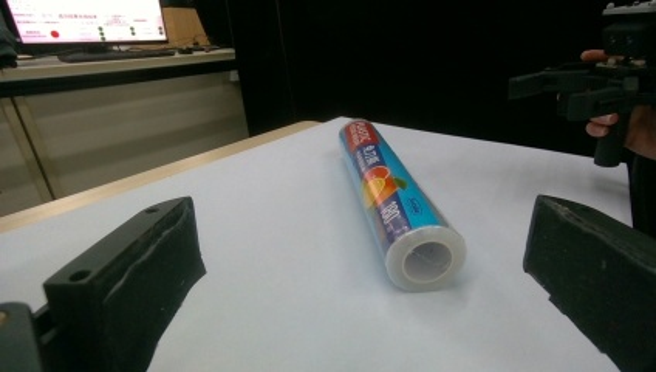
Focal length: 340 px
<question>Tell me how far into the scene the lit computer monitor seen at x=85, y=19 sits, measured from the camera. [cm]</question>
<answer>Roughly 146.5cm from the viewpoint.</answer>
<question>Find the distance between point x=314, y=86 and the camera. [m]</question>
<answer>1.232m, roughly.</answer>
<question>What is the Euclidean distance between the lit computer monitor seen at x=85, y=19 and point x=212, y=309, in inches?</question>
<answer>Roughly 69.7in in a straight line.</answer>
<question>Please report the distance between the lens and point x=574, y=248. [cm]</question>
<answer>7.4cm, roughly.</answer>
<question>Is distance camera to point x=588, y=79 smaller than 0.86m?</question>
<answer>Yes.</answer>
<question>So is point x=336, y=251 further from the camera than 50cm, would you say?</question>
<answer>No.</answer>
